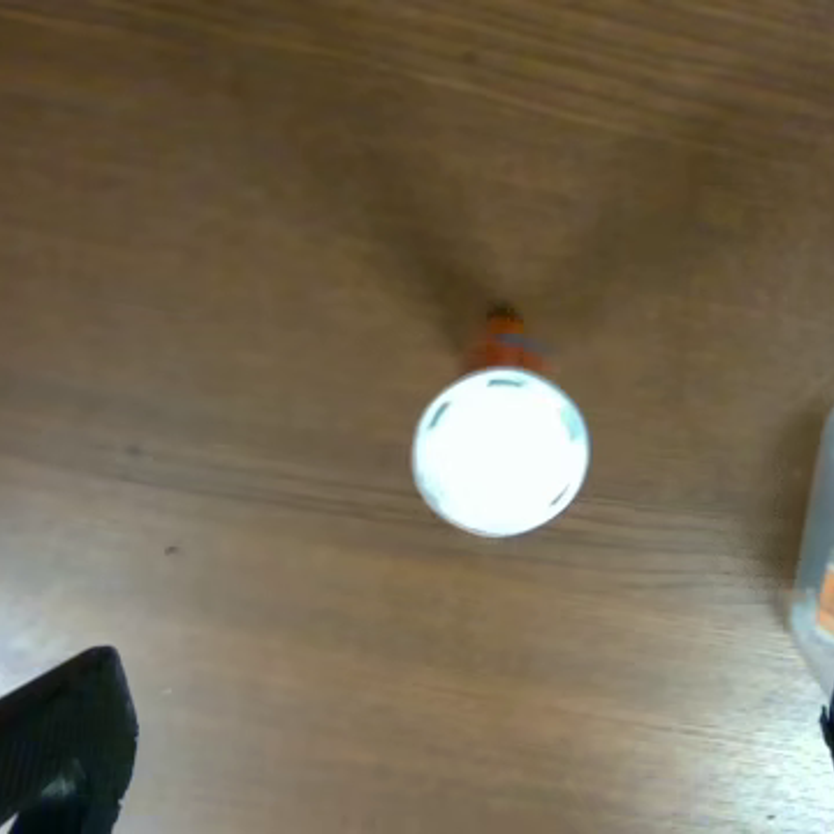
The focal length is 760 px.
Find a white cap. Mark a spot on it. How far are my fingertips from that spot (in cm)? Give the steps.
Where the fingertips would meet: at (481, 685), depth ≈ 9.5 cm
White cap: at (499, 436), depth ≈ 14.8 cm
Forward = object depth - fingertip depth = 14.8 - 9.5 = 5.3 cm
Right of the fingertips ≈ 0.3 cm
Down from the fingertips ≈ -3.0 cm
Distance = √(forward² + right² + down²) = √(5.3² + 0.3² + (-3.0)²) = 6.1 cm
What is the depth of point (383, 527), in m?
0.301
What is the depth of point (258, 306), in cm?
28.2
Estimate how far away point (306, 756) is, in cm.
32.7
